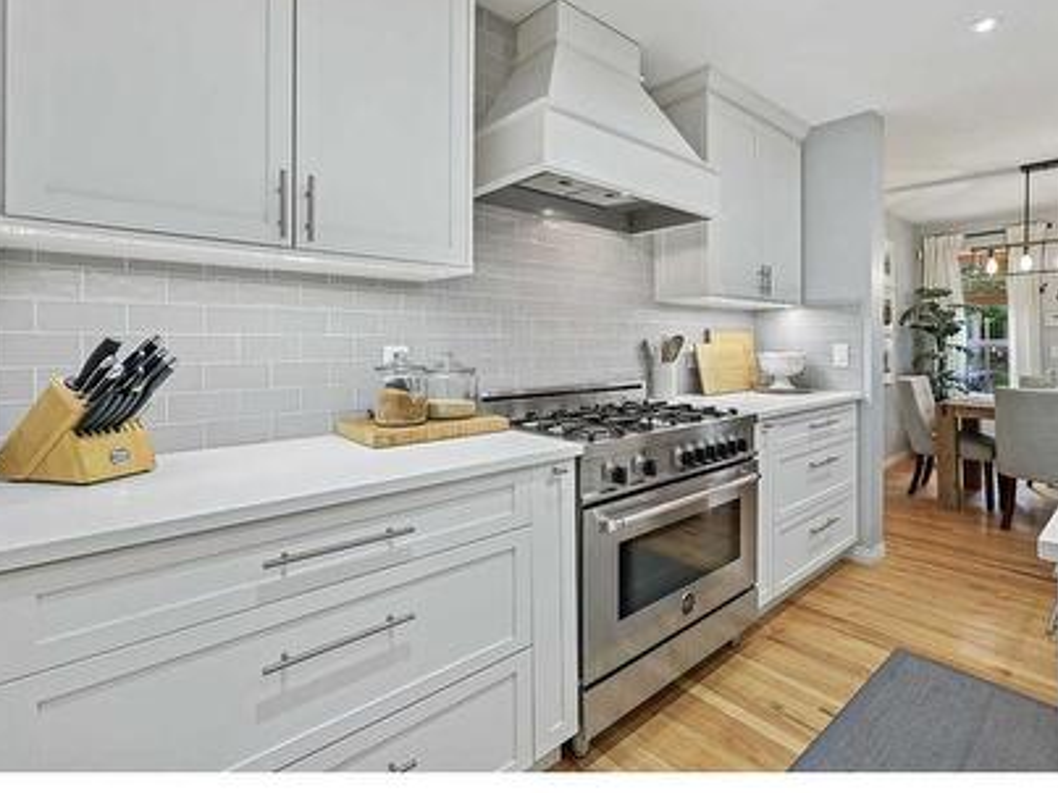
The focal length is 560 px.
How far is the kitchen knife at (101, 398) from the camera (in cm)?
110.1
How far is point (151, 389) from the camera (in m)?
1.17
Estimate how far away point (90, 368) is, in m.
1.12
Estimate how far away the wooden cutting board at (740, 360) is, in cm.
313.6
